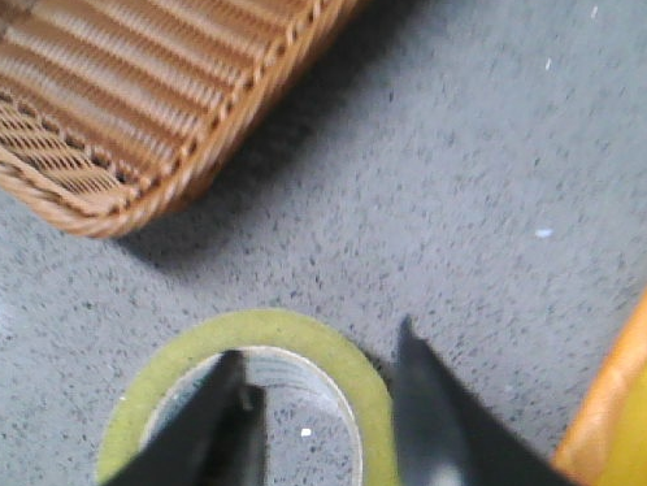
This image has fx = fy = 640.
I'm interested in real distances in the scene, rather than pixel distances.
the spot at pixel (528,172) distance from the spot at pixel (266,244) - 130 mm.
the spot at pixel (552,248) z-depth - 287 mm.
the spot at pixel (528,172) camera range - 306 mm.
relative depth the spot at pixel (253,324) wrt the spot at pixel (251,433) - 142 mm.
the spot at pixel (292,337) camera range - 239 mm.
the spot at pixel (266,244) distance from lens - 311 mm.
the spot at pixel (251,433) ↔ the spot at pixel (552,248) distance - 219 mm.
